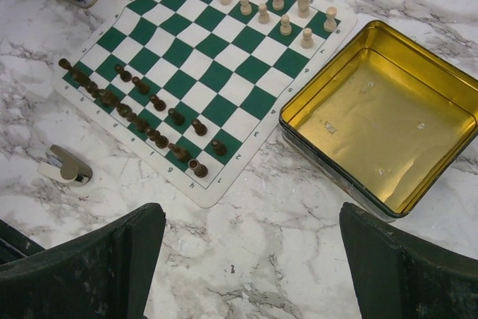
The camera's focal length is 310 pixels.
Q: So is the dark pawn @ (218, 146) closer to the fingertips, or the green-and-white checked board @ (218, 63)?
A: The dark pawn.
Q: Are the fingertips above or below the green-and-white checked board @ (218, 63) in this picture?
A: Below.
